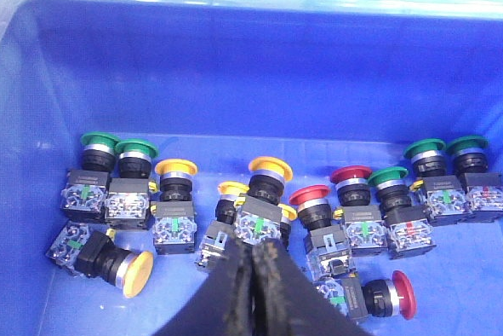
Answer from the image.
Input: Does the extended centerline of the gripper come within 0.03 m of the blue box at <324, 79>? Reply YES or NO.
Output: NO.
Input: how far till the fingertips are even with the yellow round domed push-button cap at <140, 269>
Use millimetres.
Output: Roughly 185 mm.
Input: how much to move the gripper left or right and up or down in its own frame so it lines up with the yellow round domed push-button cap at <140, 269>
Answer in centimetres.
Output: 8.4 cm to the left, then 11.3 cm down.
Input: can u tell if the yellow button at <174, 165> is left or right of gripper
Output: Left.
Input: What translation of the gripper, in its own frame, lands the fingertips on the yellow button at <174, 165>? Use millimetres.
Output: 64 mm to the left, then 51 mm down, then 253 mm forward.
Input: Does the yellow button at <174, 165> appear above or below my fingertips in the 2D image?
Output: Above.
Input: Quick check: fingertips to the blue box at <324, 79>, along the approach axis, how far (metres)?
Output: Roughly 0.260 m.
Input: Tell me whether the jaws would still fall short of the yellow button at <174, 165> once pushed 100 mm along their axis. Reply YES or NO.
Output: YES.
